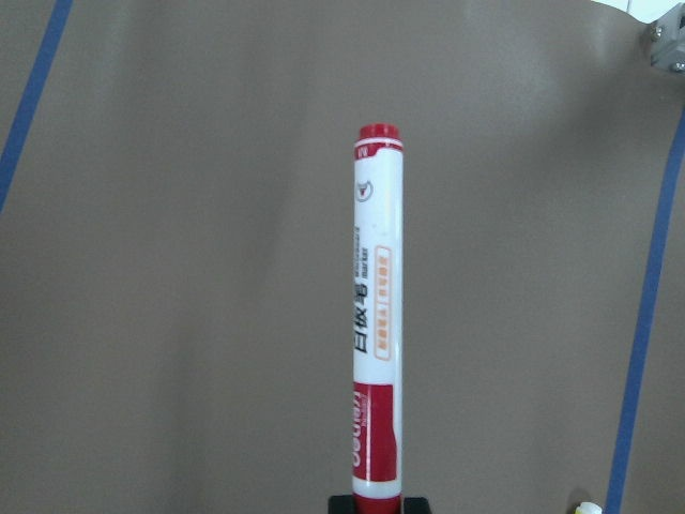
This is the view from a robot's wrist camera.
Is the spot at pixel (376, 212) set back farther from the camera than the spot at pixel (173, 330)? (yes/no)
No.
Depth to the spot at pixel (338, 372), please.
Approximately 29.3 centimetres.
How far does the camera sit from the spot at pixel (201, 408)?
Approximately 28.6 centimetres.
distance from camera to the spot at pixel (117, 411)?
Approximately 28.1 centimetres.
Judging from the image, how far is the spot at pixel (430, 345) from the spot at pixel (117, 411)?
Approximately 18.5 centimetres.
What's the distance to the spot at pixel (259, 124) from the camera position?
Approximately 30.3 centimetres.
